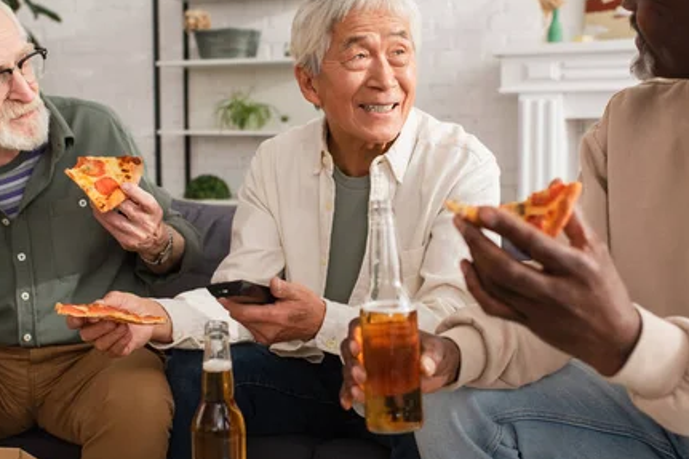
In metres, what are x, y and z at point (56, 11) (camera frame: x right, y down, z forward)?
(-1.83, -1.38, 6.25)

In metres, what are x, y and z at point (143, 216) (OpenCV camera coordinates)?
(-0.43, -0.03, 2.08)

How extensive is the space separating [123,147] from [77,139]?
0.11 metres

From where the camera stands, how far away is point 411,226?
212cm

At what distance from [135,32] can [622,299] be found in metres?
5.40

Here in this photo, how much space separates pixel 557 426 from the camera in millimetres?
1573

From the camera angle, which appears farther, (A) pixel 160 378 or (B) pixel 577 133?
(B) pixel 577 133

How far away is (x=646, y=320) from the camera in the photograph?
119cm

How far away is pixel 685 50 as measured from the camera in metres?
1.51

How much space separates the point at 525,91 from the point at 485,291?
13.1 feet

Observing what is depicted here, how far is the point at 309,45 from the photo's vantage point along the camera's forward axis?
7.29 feet

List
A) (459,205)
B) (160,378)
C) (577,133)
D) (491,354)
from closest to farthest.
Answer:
(459,205) < (491,354) < (160,378) < (577,133)

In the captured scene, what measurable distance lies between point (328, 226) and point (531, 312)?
1.06 metres

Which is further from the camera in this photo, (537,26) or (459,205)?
(537,26)

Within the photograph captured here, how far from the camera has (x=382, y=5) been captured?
7.02 feet

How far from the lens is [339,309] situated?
1.88 metres

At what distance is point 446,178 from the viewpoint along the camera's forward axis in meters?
2.10

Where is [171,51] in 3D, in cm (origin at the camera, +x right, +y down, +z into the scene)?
(-106, -109, 608)

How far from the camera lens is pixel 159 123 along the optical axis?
6.01 meters

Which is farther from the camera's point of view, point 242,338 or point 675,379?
point 242,338

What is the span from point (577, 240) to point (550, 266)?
0.06m

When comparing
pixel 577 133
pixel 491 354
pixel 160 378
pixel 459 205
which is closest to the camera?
pixel 459 205

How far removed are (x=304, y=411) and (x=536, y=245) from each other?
3.47 feet
